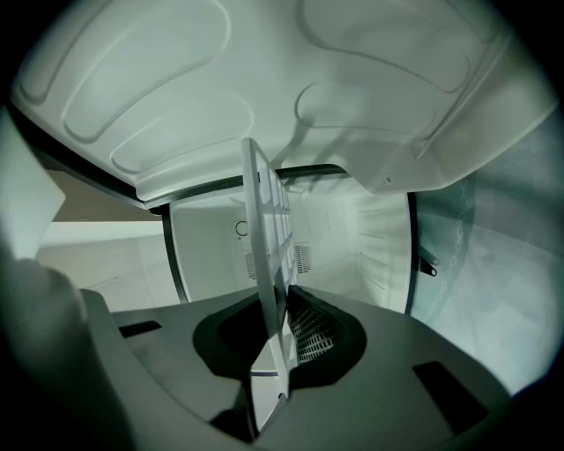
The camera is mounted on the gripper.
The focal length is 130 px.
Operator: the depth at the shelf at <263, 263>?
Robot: 8.0 cm
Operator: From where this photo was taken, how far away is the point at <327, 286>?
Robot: 40.1 cm
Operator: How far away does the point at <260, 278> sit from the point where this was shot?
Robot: 8.0 cm
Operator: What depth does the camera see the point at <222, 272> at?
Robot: 31.5 cm
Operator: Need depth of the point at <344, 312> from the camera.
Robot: 6.2 cm
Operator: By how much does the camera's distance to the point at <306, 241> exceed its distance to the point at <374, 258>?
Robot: 9.5 cm
